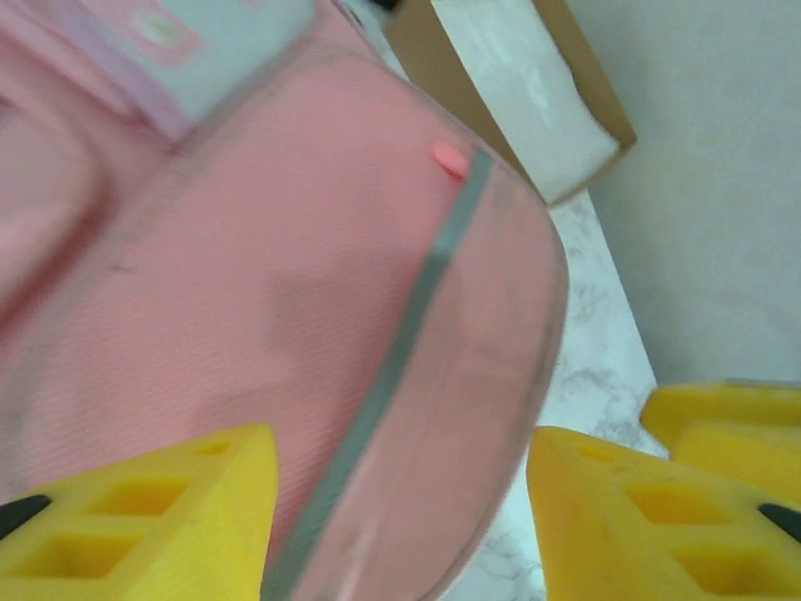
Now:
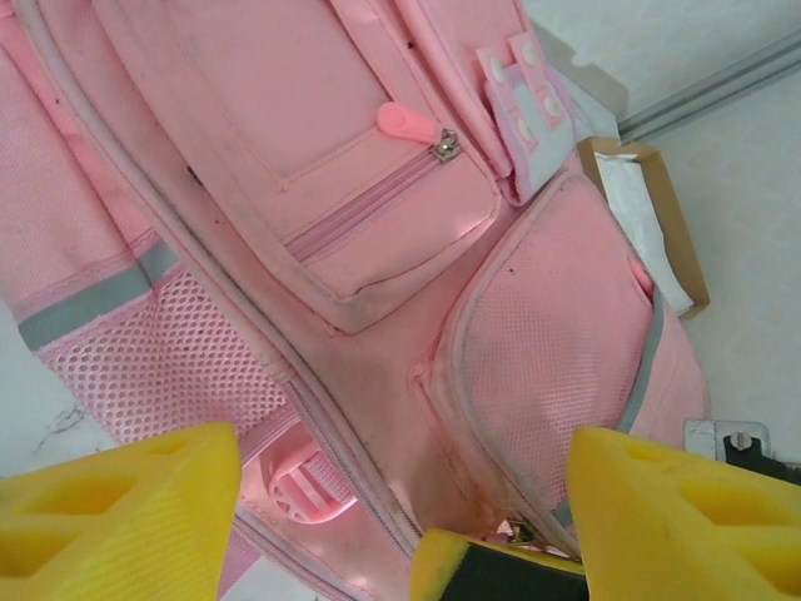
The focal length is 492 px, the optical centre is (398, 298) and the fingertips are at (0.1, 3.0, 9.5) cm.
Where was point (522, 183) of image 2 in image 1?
[155, 120]
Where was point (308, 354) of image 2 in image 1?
out of view
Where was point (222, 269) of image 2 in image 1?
out of view
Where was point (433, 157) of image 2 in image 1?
out of view
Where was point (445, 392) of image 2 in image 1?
out of view
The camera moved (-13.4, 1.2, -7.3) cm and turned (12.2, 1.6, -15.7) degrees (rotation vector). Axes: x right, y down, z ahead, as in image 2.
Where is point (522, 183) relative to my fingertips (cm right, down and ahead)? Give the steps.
Same point in image 1: (155, 120)
Lens distortion: small
Without the rotation = (155, 120) rotated by (-12.2, -1.6, 15.7) degrees = (195, 172)
Disparity in x = 195 - 522 = -327 px
Pixels from centre = 195 - 398 = -203 px
Depth = (focal length × move right - pixels from centre × move ahead) / disparity = (492 × (-13.4) - (-203) × (-7.3)) / (-327) = (-6592.8 - 1481.9) / (-327) = -8074.7 / (-327) = 24.7 cm
Right of the camera = (x - centre x) × depth / focal length = (522 - 398) × 24.7 / 492 = 6.2 cm
Down from the camera = (y - centre y) × depth / focal length = (183 - 298) × 24.7 / 492 = -5.8 cm
Offset = (right, down, depth) - fingertips = (6.2, -5.8, 24.7) - (0.1, 3.0, 9.5) = (6.1, -8.8, 15.2) cm
Would closing now pinch that exact spot? no
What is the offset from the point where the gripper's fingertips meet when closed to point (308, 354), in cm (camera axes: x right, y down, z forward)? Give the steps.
Same point in image 1: out of view, so can't triangulate
Depth by eye ≈ 15.1 cm
Right of the camera = (x - centre x) × depth / focal length = (308 - 398) × 15.1 / 492 = -2.8 cm
Down from the camera = (y - centre y) × depth / focal length = (354 - 298) × 15.1 / 492 = 1.7 cm
Offset = (right, down, depth) - fingertips = (-2.8, 1.7, 15.1) - (0.1, 3.0, 9.5) = (-2.9, -1.3, 5.6) cm
Would closing now pinch that exact spot? no
